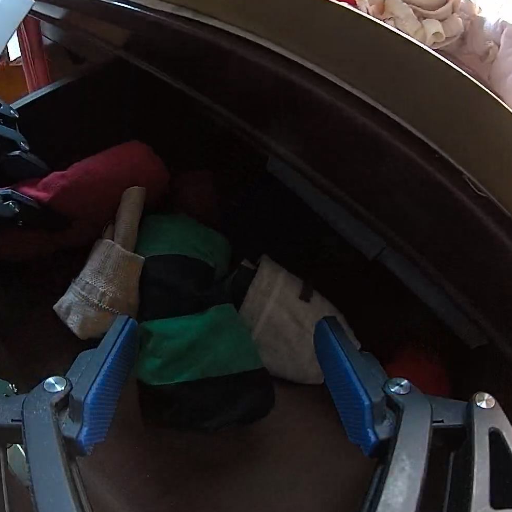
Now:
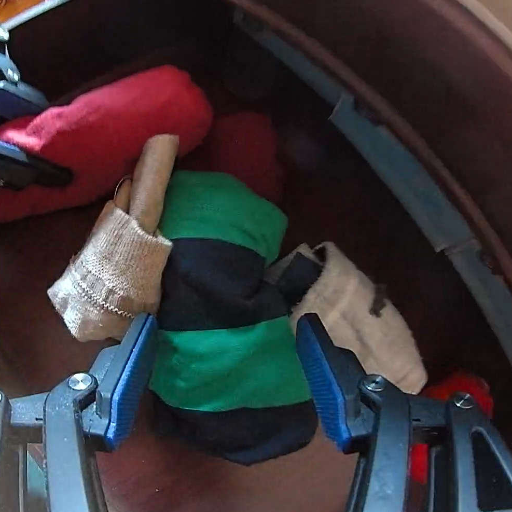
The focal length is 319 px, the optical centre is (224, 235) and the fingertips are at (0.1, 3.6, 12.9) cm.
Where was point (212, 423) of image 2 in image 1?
[184, 392]
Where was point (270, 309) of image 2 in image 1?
[220, 299]
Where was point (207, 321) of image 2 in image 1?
[173, 311]
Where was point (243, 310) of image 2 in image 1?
[200, 301]
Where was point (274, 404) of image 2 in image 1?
[231, 372]
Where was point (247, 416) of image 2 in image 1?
[212, 386]
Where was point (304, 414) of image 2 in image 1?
[261, 385]
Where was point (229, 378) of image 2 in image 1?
[193, 352]
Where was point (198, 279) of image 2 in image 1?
[165, 282]
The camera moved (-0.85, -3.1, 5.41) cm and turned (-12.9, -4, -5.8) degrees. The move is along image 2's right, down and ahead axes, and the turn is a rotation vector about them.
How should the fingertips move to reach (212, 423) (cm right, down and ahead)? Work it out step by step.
Same point in image 1: (184, 392)
Lens distortion: large, but it has little effect on this depth
Without the rotation = (184, 392) rotated by (12.9, 4, 5.8) degrees = (198, 307)
Parallax in y = 307 - 423 = -116 px
Pixels from centre = 307 - 235 = 72 px
Depth = (focal length * move down - pixels from centre * move ahead) / parallax = (319 * (-3.1) - 72 * 5.41) / (-116) = (-988.9 - 389.52) / (-116) = -1378.42 / (-116) = 11.9 cm
Right of the camera ≈ -0.5 cm
Down from the camera ≈ 8.0 cm
From the fingertips = (right, down, depth) - fingertips = (-0.5, 8.0, 11.9) - (0.1, 3.6, 12.9) = (-0.6, 4.4, -1.0) cm
Is that point where the fingertips would close? no
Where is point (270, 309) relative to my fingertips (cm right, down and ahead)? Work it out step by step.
Same point in image 1: (220, 299)
Lens distortion: small
Without the rotation = (220, 299) rotated by (12.9, 4, 5.8) degrees = (239, 227)
Parallax in y = 227 - 309 = -82 px
Pixels from centre = 227 - 235 = -8 px
Depth = (focal length * move down - pixels from centre * move ahead) / parallax = (319 * (-3.1) - (-8) * 5.41) / (-82) = (-988.9 - (-43.28)) / (-82) = -945.62 / (-82) = 11.5 cm
Right of the camera = (x - centre x) * depth / focal length = (270 - 224) * 11.5 / 319 = 1.7 cm
Down from the camera = (y - centre y) * depth / focal length = (309 - 235) * 11.5 / 319 = 2.7 cm
From the fingertips = (right, down, depth) - fingertips = (1.7, 2.7, 11.5) - (0.1, 3.6, 12.9) = (1.6, -0.9, -1.4) cm
Is that point where the fingertips would close? maybe
